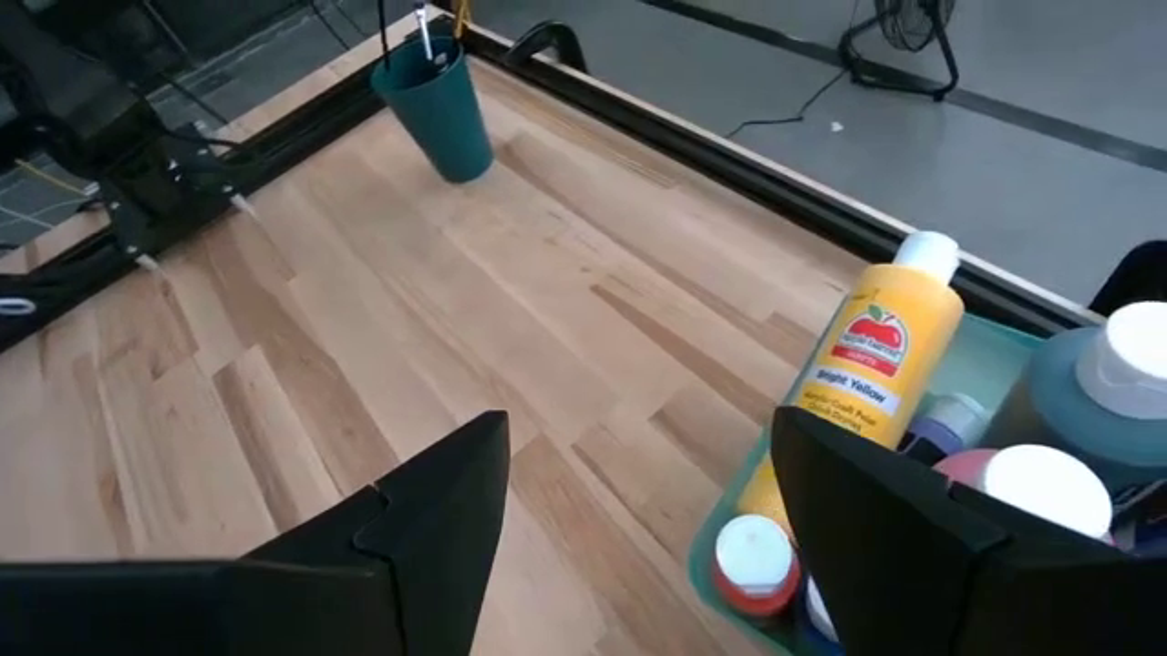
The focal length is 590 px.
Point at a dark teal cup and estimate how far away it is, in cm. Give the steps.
Position in the image: (423, 90)
Opposite edges: (410, 133), (471, 86)
Size in pixels = √((471 − 410)² + (133 − 86)²) = 77 px
Real size ≈ 6.7 cm
Depth = focal length × real size / size in pixels = 590 × 6.7 / 77 = 51.3 cm
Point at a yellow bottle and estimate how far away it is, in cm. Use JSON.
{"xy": [888, 334], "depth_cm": 26.2}
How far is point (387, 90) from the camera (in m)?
0.499
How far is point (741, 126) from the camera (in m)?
1.855
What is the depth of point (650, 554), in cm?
32.1
